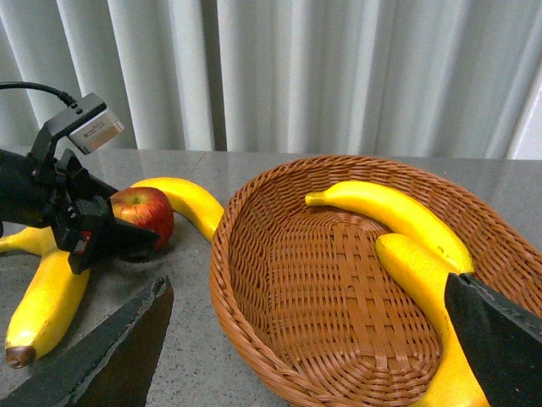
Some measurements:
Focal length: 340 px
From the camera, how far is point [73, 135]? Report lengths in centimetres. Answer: 25.1 centimetres
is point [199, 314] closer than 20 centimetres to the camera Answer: No
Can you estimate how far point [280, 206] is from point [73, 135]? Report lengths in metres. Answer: 0.223 metres
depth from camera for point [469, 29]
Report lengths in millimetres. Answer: 535 millimetres
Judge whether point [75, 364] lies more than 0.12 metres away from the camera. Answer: No
